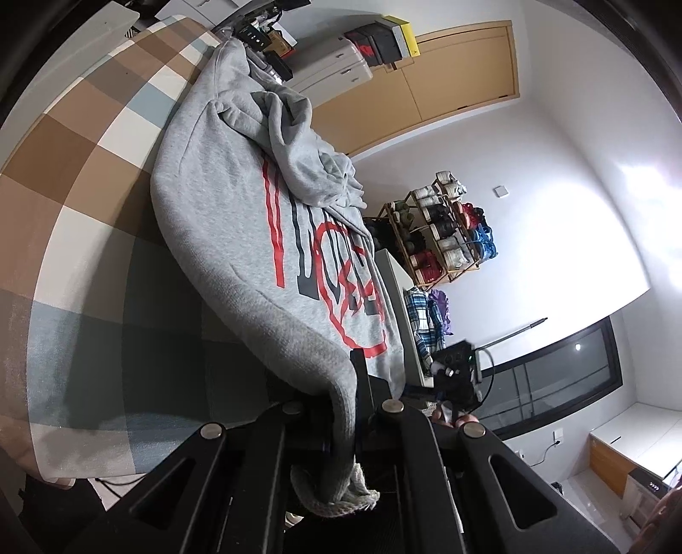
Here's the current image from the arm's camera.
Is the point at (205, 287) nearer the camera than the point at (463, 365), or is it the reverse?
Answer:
The point at (205, 287).
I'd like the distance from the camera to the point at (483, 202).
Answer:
1653 mm.
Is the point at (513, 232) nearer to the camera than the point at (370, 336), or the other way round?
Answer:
The point at (370, 336).
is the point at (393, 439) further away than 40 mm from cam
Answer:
Yes.
